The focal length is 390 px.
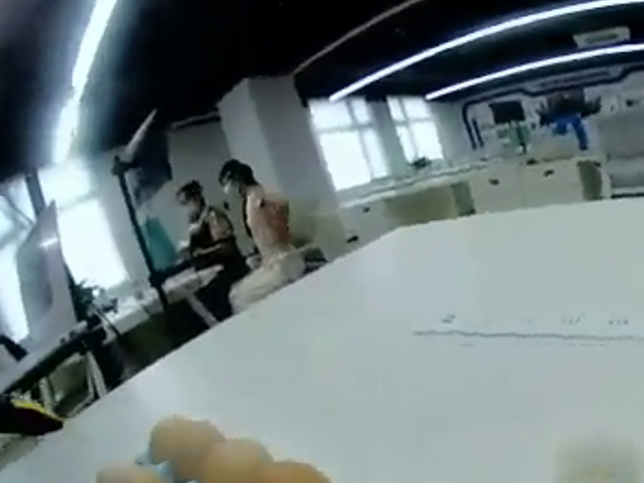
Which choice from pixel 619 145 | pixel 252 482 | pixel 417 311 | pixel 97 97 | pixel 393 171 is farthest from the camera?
pixel 393 171

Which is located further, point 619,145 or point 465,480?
point 619,145

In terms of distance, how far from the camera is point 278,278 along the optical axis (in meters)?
2.134

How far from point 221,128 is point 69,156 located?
2031 millimetres

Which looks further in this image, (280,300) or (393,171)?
(393,171)

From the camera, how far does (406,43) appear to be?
4558mm

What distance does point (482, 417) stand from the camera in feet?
0.661

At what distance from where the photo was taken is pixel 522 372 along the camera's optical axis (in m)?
0.228

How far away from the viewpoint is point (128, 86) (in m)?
3.409

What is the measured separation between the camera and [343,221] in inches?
141.08

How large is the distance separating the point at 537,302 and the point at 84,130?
4602mm

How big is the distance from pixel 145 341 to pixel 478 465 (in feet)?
6.986

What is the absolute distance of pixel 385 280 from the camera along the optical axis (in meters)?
0.595

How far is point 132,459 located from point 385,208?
297.3 cm

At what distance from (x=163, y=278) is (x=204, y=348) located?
1.316m

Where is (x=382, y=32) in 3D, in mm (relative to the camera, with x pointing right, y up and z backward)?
(610, 2565, -4176)

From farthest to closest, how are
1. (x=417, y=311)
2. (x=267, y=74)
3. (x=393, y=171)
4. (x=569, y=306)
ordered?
(x=393, y=171) → (x=267, y=74) → (x=417, y=311) → (x=569, y=306)

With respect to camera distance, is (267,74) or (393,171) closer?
(267,74)

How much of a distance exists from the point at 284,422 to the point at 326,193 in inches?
177.53

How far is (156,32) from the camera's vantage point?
110.53 inches

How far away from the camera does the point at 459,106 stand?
20.721ft

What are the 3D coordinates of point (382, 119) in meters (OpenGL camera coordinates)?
(0.923, 2.050, -6.173)

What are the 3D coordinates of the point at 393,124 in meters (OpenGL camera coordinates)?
(1.100, 1.953, -6.142)
